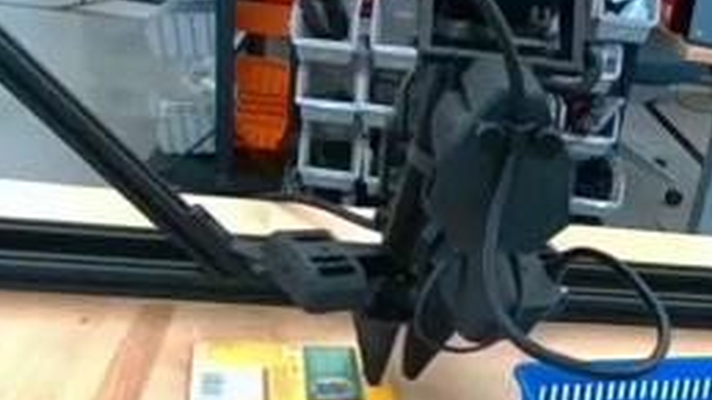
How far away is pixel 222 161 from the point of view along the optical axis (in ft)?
8.903

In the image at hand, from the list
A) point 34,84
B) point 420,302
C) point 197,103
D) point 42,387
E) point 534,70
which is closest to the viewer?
point 534,70

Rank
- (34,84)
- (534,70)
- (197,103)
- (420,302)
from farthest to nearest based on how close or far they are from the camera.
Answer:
(197,103)
(34,84)
(420,302)
(534,70)

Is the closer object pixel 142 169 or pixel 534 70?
pixel 534 70

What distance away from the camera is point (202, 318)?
0.618 metres

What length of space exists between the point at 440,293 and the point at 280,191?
2.032 metres

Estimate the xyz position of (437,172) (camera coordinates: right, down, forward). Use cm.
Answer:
(3.6, -1.1, 38.4)

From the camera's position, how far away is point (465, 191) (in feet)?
1.263

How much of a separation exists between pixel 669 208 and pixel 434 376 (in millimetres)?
2616

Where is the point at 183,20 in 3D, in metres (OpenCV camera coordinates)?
(-0.471, -0.500, 2.735)

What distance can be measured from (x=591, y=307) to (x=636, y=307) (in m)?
0.034

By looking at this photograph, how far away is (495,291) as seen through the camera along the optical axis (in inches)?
15.85

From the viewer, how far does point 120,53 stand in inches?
145.89

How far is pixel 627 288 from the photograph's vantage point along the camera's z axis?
659mm

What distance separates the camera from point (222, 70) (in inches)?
105.58

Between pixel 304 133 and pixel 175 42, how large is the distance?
2.232 ft

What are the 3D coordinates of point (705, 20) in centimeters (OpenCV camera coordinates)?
(81.4, -42.1, 203.6)

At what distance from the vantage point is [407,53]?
2.150 meters

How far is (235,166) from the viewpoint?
2.751 m

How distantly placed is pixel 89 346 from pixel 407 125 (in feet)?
0.782

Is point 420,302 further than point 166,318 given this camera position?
No

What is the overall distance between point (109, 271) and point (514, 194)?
34.6 centimetres
